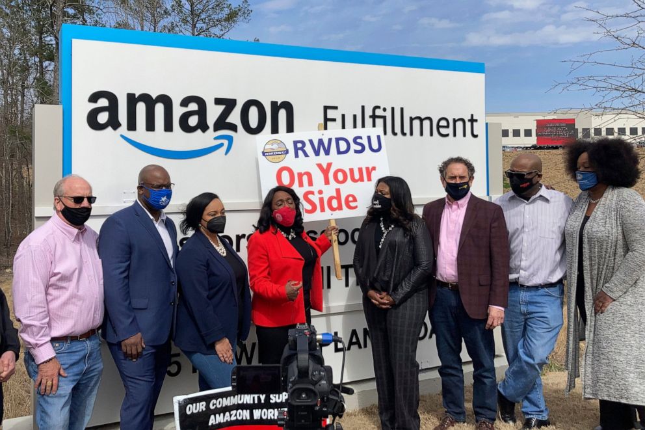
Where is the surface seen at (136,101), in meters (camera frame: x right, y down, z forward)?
(-1.53, -0.93, 4.72)

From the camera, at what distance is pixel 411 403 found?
450cm

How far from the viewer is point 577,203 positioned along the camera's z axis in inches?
178

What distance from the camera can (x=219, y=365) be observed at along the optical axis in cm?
406

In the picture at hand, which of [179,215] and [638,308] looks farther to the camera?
[179,215]

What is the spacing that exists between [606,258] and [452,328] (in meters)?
1.30

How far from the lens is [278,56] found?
17.4 feet

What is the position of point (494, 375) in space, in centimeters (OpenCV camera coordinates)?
(142, 132, 473)

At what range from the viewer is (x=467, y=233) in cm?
453

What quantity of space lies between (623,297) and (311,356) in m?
2.75

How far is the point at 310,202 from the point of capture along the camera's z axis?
5.19 metres

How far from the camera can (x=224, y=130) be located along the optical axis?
16.7 ft

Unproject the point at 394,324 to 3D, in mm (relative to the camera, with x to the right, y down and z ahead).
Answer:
(561, 857, 4477)

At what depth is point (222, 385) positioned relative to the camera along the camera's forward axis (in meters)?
4.05

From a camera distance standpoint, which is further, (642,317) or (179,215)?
(179,215)

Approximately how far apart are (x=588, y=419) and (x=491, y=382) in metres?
1.16

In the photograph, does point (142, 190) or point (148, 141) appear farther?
point (148, 141)

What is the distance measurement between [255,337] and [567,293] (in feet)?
8.79

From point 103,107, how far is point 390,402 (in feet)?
10.9

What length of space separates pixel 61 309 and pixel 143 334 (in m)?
0.60

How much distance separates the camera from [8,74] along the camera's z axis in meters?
15.4
